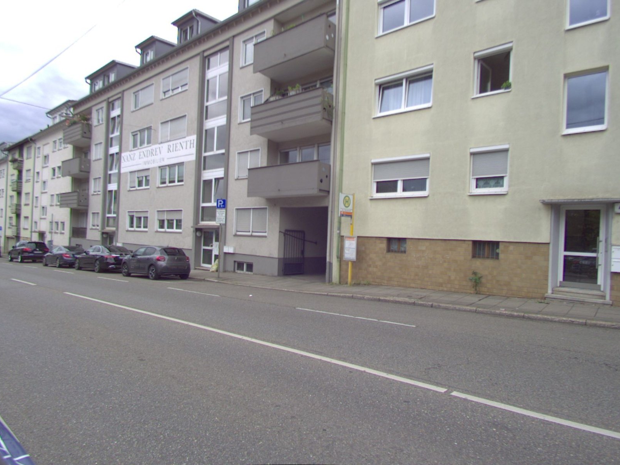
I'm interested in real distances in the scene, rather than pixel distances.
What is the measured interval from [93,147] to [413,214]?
28.9m

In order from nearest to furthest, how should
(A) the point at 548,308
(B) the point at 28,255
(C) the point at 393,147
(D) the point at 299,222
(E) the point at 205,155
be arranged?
(A) the point at 548,308, (C) the point at 393,147, (D) the point at 299,222, (E) the point at 205,155, (B) the point at 28,255

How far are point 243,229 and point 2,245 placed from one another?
49.2 m

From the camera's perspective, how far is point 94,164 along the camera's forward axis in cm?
3100

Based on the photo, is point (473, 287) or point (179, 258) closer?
point (473, 287)

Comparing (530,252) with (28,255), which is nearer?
(530,252)

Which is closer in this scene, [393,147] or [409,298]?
[409,298]

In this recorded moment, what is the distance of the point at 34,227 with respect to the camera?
41.3 m

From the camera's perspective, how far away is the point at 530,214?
10.9 meters

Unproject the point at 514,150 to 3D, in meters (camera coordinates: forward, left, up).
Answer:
(11.22, -5.82, 2.26)

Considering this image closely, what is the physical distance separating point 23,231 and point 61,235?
13467mm

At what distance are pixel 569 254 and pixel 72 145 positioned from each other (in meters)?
36.3

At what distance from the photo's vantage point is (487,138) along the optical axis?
1168cm

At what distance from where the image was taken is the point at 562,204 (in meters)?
10.7

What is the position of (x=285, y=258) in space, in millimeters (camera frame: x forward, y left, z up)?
(17529, 1116, -1150)

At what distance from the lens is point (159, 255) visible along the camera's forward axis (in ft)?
53.5

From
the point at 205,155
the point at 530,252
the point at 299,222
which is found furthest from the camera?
the point at 205,155

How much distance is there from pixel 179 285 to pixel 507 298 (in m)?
11.2

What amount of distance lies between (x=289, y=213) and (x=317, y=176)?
3525mm

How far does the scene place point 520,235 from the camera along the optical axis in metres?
11.0

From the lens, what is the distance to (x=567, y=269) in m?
10.8

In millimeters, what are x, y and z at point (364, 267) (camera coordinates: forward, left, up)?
(14327, -1987, -1248)

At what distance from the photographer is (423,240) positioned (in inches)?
507
